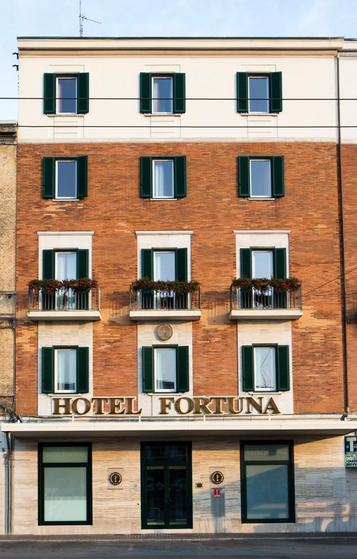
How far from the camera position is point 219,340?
31672mm

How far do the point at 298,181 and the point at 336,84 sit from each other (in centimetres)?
434

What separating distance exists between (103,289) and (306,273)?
797 cm

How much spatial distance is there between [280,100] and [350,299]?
8449mm

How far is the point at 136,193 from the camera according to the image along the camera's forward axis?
32.6m

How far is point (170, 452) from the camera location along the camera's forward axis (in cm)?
3114

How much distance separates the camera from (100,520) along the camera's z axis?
30438 millimetres

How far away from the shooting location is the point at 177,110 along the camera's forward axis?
32.9m

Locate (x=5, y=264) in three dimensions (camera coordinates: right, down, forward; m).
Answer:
(-6.78, -0.57, 32.09)

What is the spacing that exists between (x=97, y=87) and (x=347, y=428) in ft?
54.0

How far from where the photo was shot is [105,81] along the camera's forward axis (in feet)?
108

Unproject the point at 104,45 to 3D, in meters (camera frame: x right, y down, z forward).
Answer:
(-2.96, -9.43, 33.00)

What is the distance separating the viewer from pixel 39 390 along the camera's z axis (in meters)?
31.2

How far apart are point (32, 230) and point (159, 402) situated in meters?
8.41

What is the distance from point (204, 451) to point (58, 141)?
1345 cm

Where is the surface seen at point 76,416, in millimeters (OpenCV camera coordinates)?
(-3830, 5135, 30703)

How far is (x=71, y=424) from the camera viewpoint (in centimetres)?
2928

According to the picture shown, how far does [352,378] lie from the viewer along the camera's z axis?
104ft
